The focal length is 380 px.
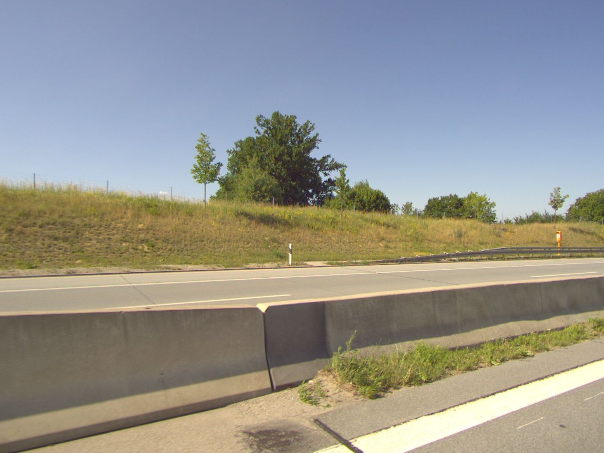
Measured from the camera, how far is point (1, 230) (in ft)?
55.0

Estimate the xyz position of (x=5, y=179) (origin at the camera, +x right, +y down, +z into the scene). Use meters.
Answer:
(-16.79, -2.54, 21.15)

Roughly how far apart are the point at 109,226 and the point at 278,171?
169 feet

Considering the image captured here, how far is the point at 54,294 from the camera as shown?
29.2 feet

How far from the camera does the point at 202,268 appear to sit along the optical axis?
16.1 meters

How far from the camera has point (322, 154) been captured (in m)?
68.0

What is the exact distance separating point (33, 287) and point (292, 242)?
15626 millimetres

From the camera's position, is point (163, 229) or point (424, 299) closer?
point (424, 299)

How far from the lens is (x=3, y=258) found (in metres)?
15.2

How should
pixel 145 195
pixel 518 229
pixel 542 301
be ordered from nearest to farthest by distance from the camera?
pixel 542 301 < pixel 145 195 < pixel 518 229

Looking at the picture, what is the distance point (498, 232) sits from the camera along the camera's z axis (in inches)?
1481

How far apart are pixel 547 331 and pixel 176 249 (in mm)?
17121

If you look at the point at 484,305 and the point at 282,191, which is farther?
the point at 282,191

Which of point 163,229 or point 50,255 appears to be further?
point 163,229

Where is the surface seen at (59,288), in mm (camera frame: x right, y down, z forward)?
(-6397, 1561, 9848)

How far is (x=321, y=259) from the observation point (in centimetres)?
2150

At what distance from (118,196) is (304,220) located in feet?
40.8

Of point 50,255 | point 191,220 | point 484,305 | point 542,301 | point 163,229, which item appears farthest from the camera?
point 191,220

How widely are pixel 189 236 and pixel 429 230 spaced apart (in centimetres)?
2087

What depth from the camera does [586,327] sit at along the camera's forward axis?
6.08m

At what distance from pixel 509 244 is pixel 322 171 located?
41.7 metres

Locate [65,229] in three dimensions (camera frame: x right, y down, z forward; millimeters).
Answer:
(-11592, 120, 18379)

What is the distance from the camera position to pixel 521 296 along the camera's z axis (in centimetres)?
621
